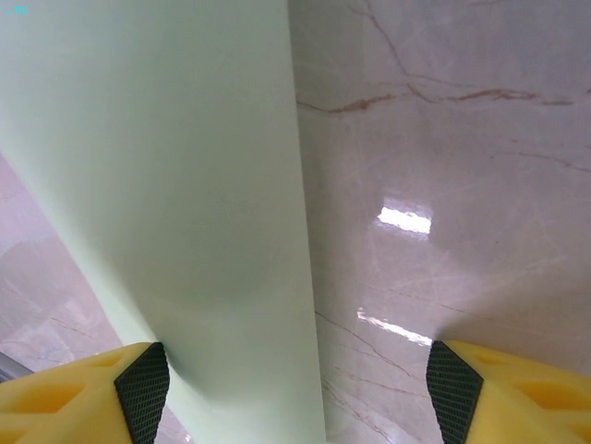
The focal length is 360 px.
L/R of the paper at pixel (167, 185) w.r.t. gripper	Left.
